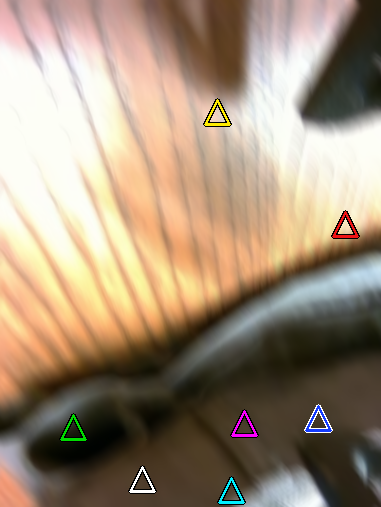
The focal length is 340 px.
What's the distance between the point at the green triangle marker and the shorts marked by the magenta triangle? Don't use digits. sixty-nine millimetres
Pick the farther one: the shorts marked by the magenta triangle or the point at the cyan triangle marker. the shorts marked by the magenta triangle
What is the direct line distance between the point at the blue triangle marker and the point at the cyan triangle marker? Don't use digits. forty-three millimetres
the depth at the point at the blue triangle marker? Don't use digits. one hundred twenty-four millimetres
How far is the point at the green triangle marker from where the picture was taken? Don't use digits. one hundred thirty-five millimetres
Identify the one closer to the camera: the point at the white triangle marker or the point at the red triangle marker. the point at the white triangle marker
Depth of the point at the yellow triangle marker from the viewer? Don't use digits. one hundred eleven millimetres
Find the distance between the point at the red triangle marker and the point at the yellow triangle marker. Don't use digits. eighty-eight millimetres
